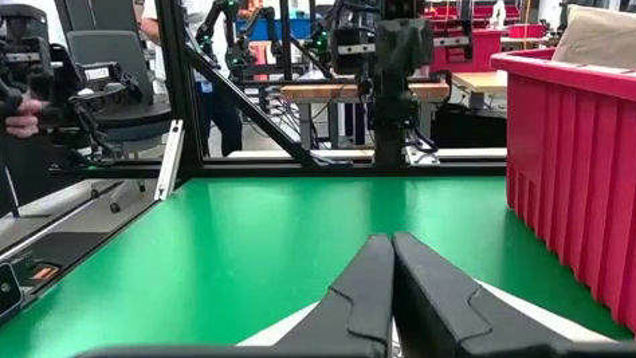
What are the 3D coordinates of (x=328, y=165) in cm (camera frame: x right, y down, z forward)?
(1.9, -2.4, 78.7)

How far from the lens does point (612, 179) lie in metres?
0.327

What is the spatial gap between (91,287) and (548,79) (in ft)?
1.632

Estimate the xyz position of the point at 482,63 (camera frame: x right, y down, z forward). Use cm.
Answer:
(76.5, -53.6, 198.0)

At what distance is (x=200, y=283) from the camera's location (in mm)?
447

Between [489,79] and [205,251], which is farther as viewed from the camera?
[489,79]

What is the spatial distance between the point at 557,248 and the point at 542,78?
0.182 metres

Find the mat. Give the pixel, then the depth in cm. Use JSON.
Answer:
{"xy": [315, 233], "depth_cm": 55.0}

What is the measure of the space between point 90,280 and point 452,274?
47.9 centimetres

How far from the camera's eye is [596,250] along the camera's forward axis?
14.44 inches

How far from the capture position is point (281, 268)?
0.468m

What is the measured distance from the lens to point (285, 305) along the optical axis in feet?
1.315

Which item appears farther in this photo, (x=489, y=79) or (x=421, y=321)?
(x=489, y=79)

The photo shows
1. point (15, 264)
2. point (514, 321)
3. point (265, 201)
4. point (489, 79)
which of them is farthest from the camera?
point (489, 79)

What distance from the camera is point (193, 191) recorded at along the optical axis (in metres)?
0.736

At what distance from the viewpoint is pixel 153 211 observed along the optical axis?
2.149 feet

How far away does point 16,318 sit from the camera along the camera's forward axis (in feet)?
1.338
